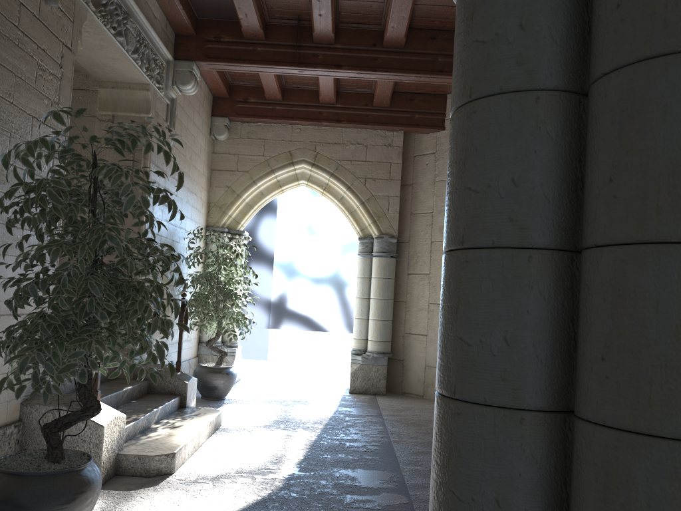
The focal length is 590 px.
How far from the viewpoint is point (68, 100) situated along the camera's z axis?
3.18 metres

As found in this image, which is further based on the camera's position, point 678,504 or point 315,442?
point 315,442

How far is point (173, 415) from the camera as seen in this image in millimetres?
4133

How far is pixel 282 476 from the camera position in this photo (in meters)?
3.23

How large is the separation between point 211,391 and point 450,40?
3752 mm

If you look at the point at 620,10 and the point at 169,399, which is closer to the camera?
the point at 620,10

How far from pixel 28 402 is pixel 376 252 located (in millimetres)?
4232

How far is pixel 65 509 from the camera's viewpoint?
6.71 ft

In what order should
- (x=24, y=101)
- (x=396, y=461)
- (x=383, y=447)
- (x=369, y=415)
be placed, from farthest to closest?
1. (x=369, y=415)
2. (x=383, y=447)
3. (x=396, y=461)
4. (x=24, y=101)

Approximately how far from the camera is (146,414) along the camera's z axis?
3655 mm

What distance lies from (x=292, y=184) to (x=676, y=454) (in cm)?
627

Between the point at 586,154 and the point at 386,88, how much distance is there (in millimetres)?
5372

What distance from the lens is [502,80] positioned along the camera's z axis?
88 centimetres

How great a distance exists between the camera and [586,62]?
2.85 feet

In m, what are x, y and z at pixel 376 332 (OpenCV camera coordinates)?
(0.40, 0.54, 6.48)

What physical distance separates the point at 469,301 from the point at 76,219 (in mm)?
1856

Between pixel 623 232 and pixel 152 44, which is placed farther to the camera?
pixel 152 44

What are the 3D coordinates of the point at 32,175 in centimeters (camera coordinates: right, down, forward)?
(-118, -41, 225)

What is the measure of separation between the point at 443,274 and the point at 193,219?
5.28m

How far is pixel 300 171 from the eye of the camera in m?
6.70

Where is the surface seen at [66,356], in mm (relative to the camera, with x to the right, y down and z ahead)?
(-1001, 268, 2155)

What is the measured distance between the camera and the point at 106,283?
218 centimetres

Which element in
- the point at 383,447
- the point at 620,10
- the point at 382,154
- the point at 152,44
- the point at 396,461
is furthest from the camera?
the point at 382,154
